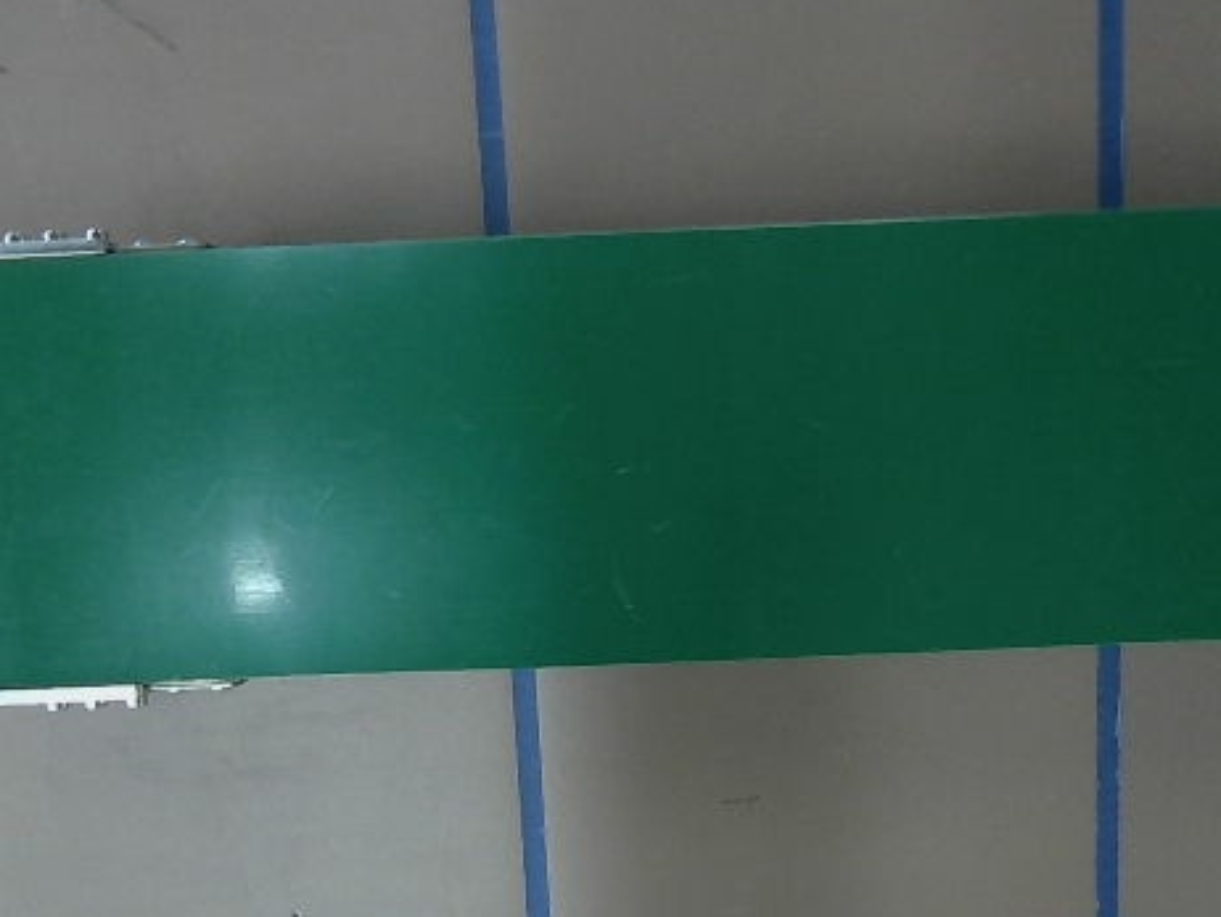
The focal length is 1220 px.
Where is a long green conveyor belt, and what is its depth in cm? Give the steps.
Pixel: (1092, 426)
Edge pixels: (639, 237), (656, 659)
Size in the image = √((656 − 639)² + (659 − 237)²) = 422 px
True size ≈ 14.6 cm
Distance from the camera = focal length × true size / size in the image = 1220 × 14.6 / 422 = 42.2 cm
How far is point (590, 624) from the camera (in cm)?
43.2
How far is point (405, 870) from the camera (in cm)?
51.6
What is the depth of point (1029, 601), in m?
0.43
